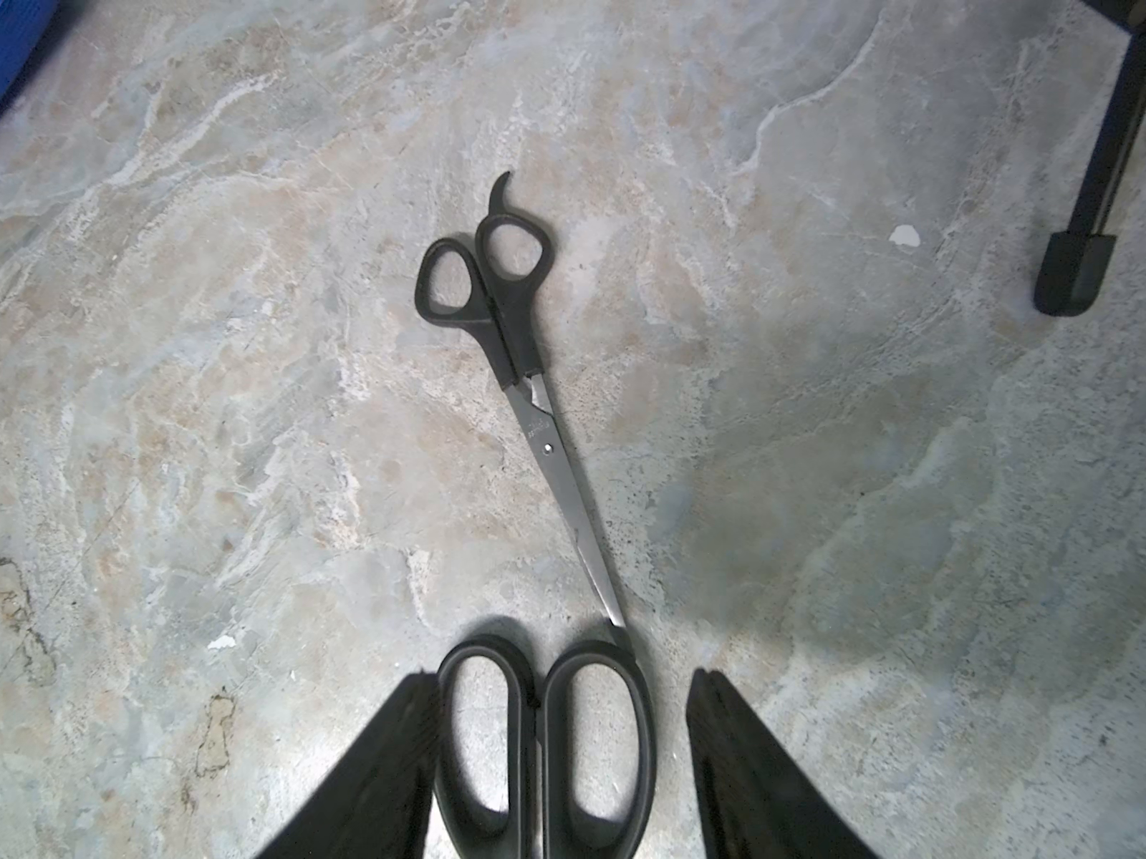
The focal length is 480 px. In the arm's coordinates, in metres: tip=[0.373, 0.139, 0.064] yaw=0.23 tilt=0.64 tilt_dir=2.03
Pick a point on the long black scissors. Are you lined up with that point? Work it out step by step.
Long black scissors: at (547, 743)
Going straight down, the gripper lands at: (588, 624)
Offset right in the image ≈ -0.012 m
Offset up in the image ≈ -0.031 m
Image right, in the arm's axes = (cos(yaw), sin(yaw)) = (cos(0.23), sin(0.23)) = (0.974, 0.228)
Image up, in the arm's axes = (-sin(yaw), cos(yaw)) = (-0.228, 0.974)
Move = offset right × image right + offset up × image up = -0.012 × (0.974, 0.228) + (-0.031) × (-0.228, 0.974) = (-0.005, -0.033) m
Goal = tip + move = (0.373, 0.139) + (-0.005, -0.033) = (0.368, 0.106) m
Length of the move = √((-0.005)² + (-0.033)²) = 0.033 m
Lined up (within 0.02 m)? 0.033 ≥ 0.02, so no
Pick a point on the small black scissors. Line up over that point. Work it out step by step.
Small black scissors: at (526, 356)
Going straight down, the gripper lands at: (588, 624)
Offset right in the image ≈ -0.021 m
Offset up in the image ≈ 0.084 m
Image right, in the arm's axes = (cos(yaw), sin(yaw)) = (cos(0.23), sin(0.23)) = (0.974, 0.228)
Image up, in the arm's axes = (-sin(yaw), cos(yaw)) = (-0.228, 0.974)
Move = offset right × image right + offset up × image up = -0.021 × (0.974, 0.228) + 0.084 × (-0.228, 0.974) = (-0.040, 0.077) m
Goal = tip + move = (0.373, 0.139) + (-0.040, 0.077) = (0.333, 0.216) m
Length of the move = √((-0.040)² + 0.077²) = 0.087 m
Lined up before moving (within 0.02 m)? 0.087 ≥ 0.02, so no
